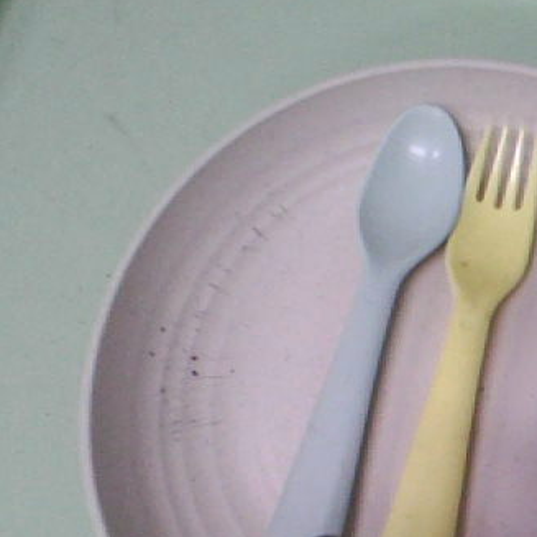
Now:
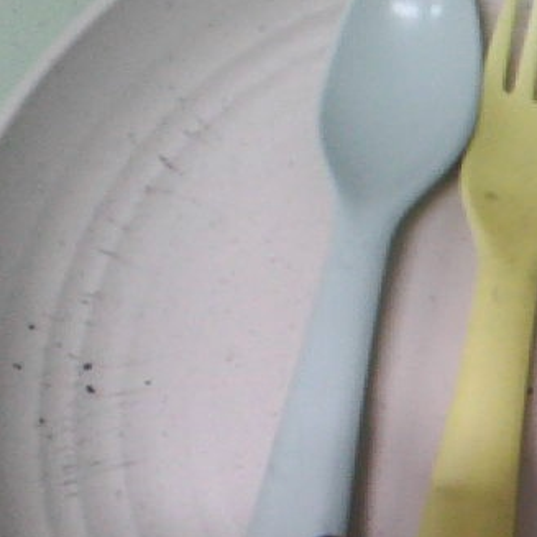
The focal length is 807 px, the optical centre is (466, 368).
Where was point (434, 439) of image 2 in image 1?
[417, 417]
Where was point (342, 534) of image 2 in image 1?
[353, 474]
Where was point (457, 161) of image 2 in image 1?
[444, 241]
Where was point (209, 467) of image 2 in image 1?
[268, 427]
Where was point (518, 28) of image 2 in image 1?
[487, 162]
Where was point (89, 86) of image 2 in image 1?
[216, 182]
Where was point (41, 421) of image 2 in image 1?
[162, 390]
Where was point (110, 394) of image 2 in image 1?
[207, 377]
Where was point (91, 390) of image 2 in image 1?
[195, 373]
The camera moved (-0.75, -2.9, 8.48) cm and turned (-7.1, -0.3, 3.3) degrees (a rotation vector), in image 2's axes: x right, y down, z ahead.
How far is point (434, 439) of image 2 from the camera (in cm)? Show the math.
Match in image 1: (417, 417)
Lens distortion: small
With the camera's turn undone = (417, 417) rotated by (7.1, 0.3, -3.3) degrees = (421, 320)
Disparity in y = 320 - 439 = -119 px
Pixels from centre = 320 - 368 = -48 px
Depth = (focal length · move down - pixels from centre · move ahead) / disparity = (807 · (-2.9) - (-48) · 8.48) / (-119) = (-2340.3 - (-407.04)) / (-119) = -1933.26 / (-119) = 16.2 cm
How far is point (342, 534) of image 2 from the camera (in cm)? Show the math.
Match in image 1: (353, 474)
Lens distortion: small
With the camera's turn undone = (353, 474) rotated by (7.1, 0.3, -3.3) degrees = (362, 380)
Disparity in y = 380 - 534 = -154 px
Pixels from centre = 380 - 368 = 12 px
Depth = (focal length · move down - pixels from centre · move ahead) / disparity = (807 · (-2.9) - 12 · 8.48) / (-154) = (-2340.3 - 101.76) / (-154) = -2442.06 / (-154) = 15.9 cm
